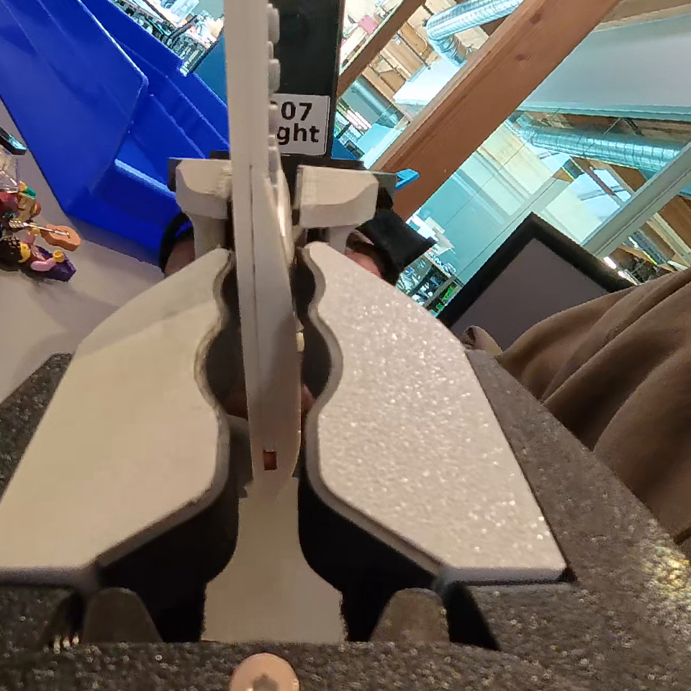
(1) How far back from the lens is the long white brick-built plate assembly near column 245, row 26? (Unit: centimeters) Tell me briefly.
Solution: Its depth is about 10.0 cm.
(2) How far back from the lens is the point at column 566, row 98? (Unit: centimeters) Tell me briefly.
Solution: Its depth is about 446.8 cm.
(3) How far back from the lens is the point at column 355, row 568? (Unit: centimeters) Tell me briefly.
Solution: Its depth is about 7.4 cm.
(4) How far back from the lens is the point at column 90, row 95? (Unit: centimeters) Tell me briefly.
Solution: Its depth is about 34.4 cm.
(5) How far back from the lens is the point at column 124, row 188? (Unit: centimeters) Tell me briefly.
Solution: Its depth is about 34.9 cm.
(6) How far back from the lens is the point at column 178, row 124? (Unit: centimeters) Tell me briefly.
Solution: Its depth is about 58.4 cm.
